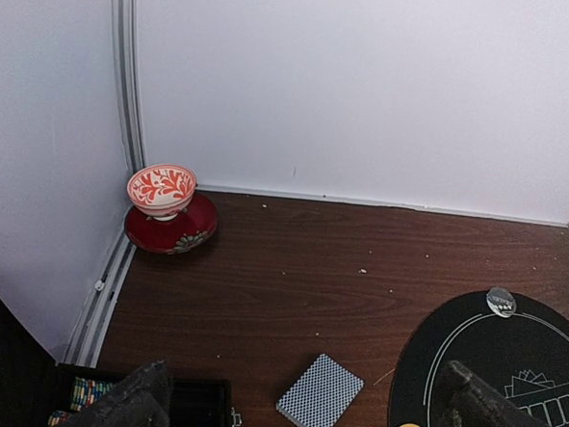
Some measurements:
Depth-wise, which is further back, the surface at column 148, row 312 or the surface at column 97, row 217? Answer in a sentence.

Of the surface at column 148, row 312 and the surface at column 97, row 217, the one sitting further away is the surface at column 97, row 217.

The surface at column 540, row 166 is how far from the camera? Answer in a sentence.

The surface at column 540, row 166 sits 59.5 cm from the camera.

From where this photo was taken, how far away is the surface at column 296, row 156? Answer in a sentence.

The camera is separated from the surface at column 296, row 156 by 60.3 cm.

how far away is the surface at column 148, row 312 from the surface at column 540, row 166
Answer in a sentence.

Taking depth into account, the surface at column 540, row 166 and the surface at column 148, row 312 are 84.6 cm apart.

